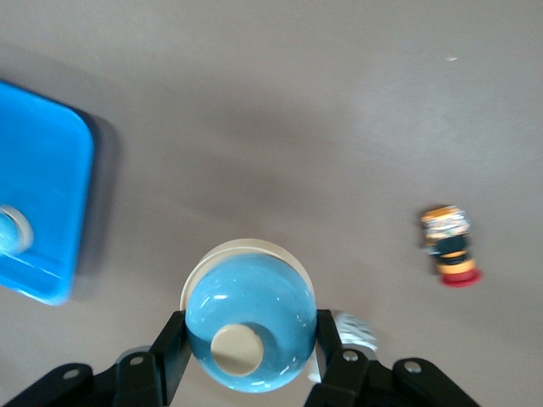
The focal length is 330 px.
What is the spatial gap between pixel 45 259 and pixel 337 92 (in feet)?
1.456

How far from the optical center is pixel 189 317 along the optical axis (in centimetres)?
13.5

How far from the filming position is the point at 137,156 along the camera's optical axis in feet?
1.271

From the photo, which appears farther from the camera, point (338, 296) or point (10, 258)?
point (10, 258)

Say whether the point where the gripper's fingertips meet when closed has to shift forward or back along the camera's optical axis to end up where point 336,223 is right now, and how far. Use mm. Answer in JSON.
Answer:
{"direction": "forward", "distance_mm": 199}

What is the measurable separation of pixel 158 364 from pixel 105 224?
1.156 feet

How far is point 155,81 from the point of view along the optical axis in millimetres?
360

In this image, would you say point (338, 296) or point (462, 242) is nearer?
point (462, 242)

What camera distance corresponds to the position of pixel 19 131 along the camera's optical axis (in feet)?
1.328

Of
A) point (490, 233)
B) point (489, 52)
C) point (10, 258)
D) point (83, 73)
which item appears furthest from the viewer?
point (10, 258)

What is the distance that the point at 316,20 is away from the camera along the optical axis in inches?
12.43

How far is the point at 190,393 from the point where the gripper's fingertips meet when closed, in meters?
0.387

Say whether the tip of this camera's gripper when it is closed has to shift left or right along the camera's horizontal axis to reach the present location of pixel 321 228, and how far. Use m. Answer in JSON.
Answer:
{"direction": "right", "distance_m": 0.064}

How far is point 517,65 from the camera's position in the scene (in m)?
0.294

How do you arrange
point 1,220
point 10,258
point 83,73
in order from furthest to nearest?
point 10,258 → point 1,220 → point 83,73

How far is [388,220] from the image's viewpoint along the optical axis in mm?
351

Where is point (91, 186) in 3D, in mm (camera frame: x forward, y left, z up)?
(410, 229, 24)

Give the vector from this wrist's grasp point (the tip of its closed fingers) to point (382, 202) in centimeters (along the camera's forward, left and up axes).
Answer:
(18.4, -12.6, 6.2)

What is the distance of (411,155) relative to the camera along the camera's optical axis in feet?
1.083

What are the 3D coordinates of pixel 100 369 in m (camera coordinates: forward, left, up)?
(0.491, 0.261, -0.248)

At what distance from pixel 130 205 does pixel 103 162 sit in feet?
0.199

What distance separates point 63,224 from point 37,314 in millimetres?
166

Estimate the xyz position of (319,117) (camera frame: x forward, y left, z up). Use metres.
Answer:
(0.338, -0.047, 0.090)

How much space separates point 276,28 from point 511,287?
1.191ft

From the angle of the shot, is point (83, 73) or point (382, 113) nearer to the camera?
point (382, 113)

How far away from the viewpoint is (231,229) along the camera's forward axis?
0.389 metres

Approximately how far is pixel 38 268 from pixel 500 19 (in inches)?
23.95
